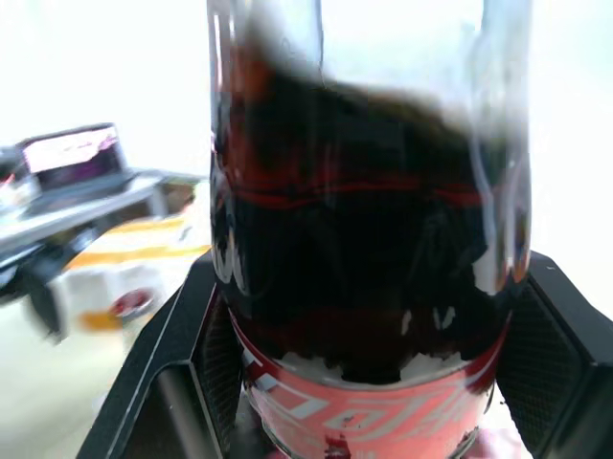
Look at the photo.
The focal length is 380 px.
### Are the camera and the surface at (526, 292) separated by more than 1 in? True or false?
true

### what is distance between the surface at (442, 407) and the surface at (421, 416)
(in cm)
~0.4 cm

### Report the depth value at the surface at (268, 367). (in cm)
~6.0 cm

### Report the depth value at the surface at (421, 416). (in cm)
~6.0 cm

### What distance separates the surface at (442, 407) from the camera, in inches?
~2.4 in

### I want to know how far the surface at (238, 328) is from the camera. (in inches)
~2.5 in

